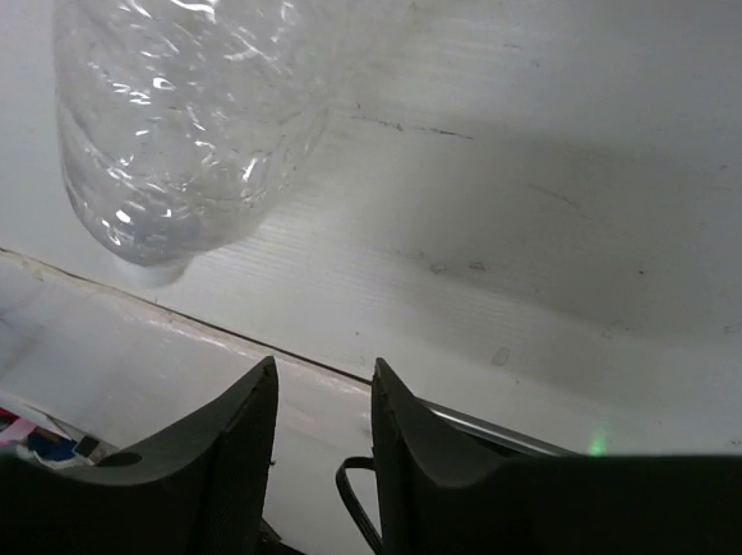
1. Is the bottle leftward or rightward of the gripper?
left
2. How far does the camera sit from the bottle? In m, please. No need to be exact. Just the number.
0.17
